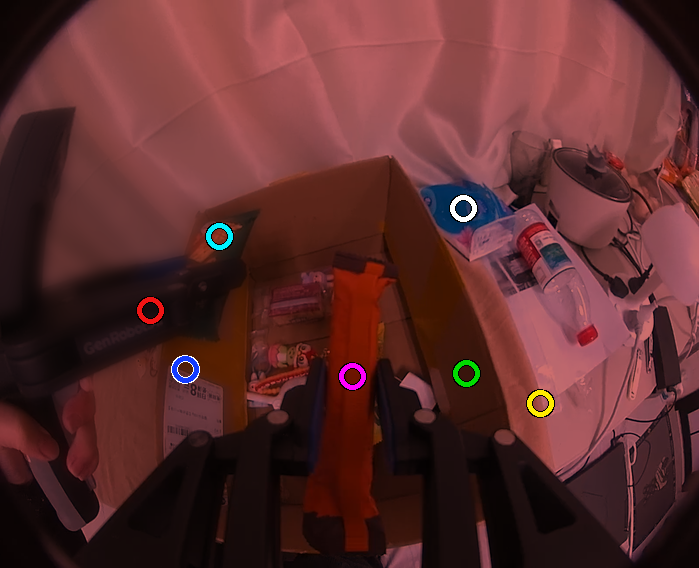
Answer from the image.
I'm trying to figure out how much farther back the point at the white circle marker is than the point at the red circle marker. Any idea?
approx. 25.6 centimeters
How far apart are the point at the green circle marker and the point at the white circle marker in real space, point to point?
approx. 24.7 centimeters
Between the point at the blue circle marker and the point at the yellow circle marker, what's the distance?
approx. 37.2 centimeters
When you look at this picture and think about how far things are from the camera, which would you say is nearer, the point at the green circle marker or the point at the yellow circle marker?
the point at the green circle marker
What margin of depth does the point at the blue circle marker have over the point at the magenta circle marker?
approx. 9.6 centimeters
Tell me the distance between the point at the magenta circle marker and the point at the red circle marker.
approx. 8.5 centimeters
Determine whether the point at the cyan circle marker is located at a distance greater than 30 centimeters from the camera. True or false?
false
